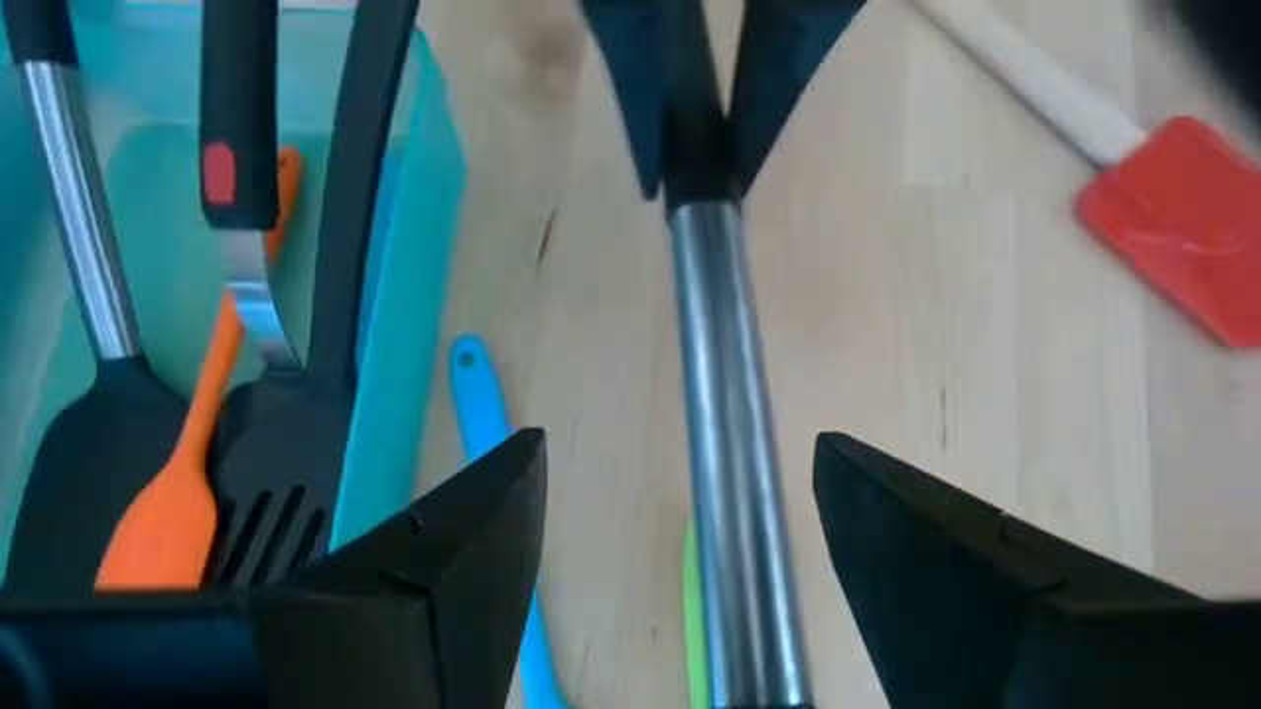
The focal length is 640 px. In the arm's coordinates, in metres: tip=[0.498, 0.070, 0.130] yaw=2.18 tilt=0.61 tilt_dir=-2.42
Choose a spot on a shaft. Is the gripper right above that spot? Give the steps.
Shaft: at (728, 453)
Going straight down, the gripper lands at: (688, 467)
Gap right in the image ≈ 0.008 m
Gap up in the image ≈ 0.002 m
Image right, in the arm's axes = (cos(yaw), sin(yaw)) = (cos(2.18), sin(2.18)) = (-0.572, 0.820)
Image up, in the arm's axes = (-sin(yaw), cos(yaw)) = (-0.820, -0.572)
Move = gap right × image right + gap up × image up = 0.008 × (-0.572, 0.820) + 0.002 × (-0.820, -0.572) = (-0.006, 0.005) m
Goal = tip + move = (0.498, 0.070) + (-0.006, 0.005) = (0.492, 0.075) m
Length of the move = √((-0.006)² + 0.005²) = 0.008 m
Lined up (within 0.02 m)? 0.008 < 0.02, so yes
